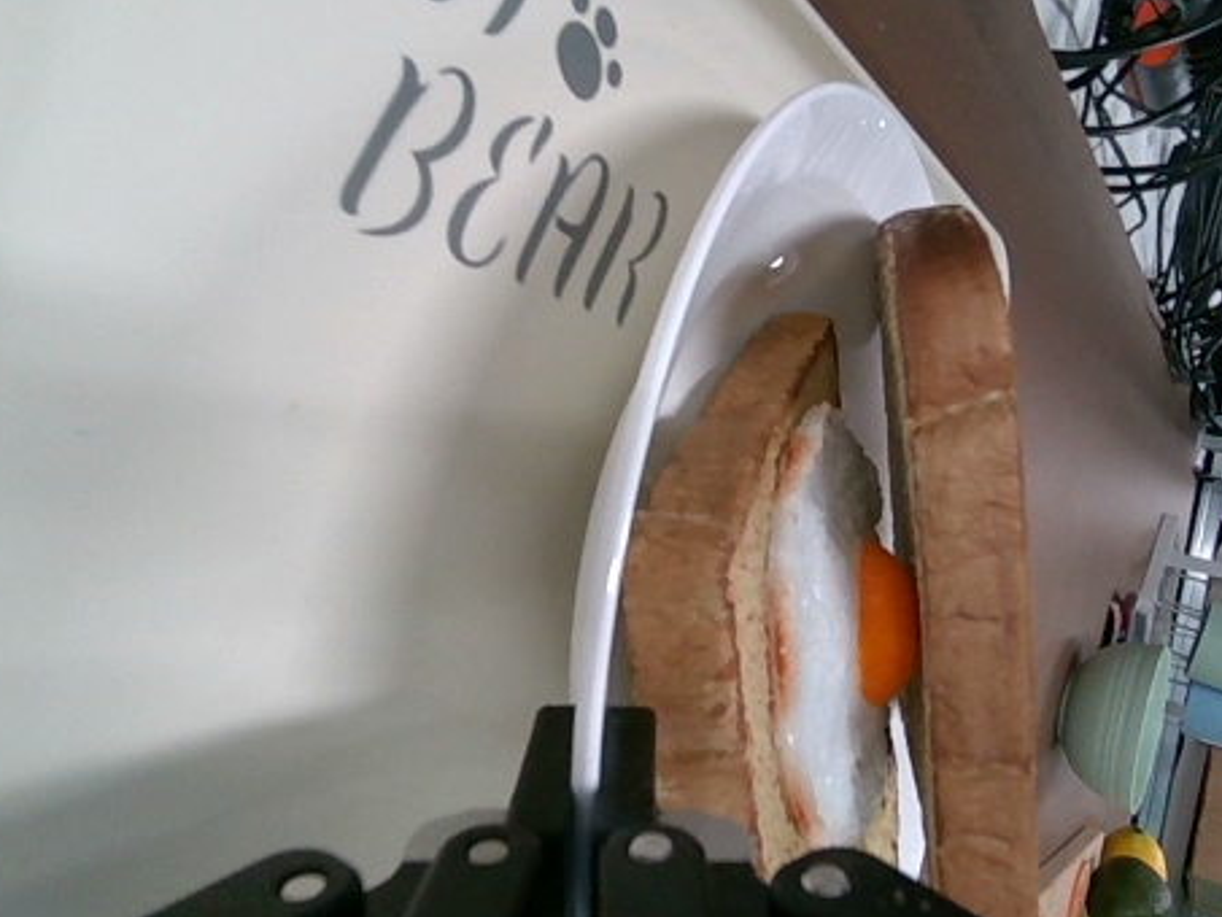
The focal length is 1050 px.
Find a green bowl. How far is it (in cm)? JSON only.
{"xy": [1115, 691], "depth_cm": 70.0}
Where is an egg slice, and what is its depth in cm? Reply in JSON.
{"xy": [832, 737], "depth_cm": 19.2}
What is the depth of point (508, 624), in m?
0.197
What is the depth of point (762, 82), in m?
0.246
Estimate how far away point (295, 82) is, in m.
0.142
